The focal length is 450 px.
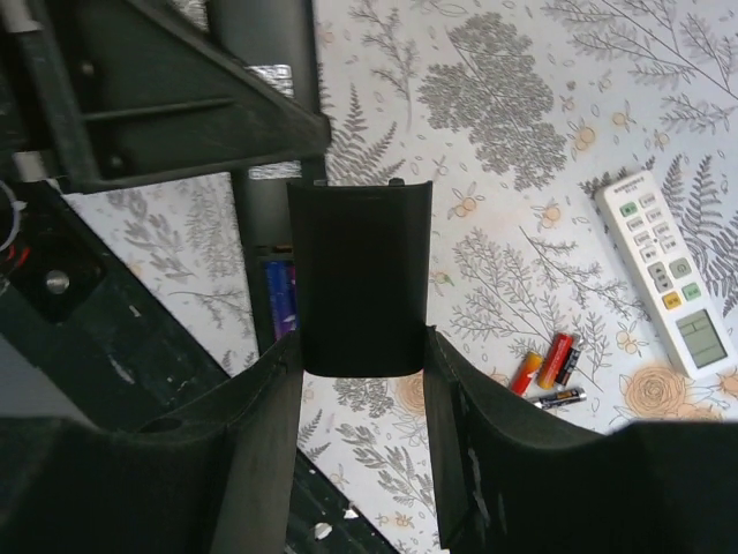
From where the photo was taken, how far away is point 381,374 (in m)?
0.146

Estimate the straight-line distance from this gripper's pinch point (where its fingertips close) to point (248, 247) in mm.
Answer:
71

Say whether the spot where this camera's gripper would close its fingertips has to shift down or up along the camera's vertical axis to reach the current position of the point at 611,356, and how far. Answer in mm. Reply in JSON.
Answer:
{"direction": "down", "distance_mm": 36}

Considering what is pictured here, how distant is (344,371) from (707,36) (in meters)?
0.351

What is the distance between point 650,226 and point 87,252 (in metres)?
0.430

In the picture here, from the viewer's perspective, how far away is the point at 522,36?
321 millimetres

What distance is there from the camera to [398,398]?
356 mm

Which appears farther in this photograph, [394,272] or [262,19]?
[262,19]

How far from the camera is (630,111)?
31.8 centimetres

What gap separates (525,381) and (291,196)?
0.267 meters

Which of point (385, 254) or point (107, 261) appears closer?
point (385, 254)

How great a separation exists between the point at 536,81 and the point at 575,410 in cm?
24.5

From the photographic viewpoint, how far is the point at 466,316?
1.129 feet

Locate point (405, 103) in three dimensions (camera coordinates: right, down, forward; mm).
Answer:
(27, -132, 334)

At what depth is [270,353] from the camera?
4.71 inches

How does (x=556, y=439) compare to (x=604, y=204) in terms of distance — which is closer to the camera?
(x=556, y=439)

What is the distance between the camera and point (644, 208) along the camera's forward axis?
12.00 inches

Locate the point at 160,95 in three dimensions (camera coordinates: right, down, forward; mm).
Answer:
(-72, -64, 154)

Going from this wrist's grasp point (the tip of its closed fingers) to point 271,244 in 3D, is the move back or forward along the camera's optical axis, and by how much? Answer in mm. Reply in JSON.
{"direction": "forward", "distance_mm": 37}

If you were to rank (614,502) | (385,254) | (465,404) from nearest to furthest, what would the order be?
(614,502) → (465,404) → (385,254)

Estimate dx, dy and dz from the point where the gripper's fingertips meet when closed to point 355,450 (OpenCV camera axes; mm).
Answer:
(-10, 116, 214)

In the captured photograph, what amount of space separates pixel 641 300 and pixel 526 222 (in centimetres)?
10.2

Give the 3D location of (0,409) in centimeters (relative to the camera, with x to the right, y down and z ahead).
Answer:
(-32.6, 11.2, 39.6)

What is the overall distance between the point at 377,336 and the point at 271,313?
0.246ft

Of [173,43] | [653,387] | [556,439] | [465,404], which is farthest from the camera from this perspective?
[653,387]

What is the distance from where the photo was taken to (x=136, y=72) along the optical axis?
151 millimetres

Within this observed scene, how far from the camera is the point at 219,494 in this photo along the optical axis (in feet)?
0.215
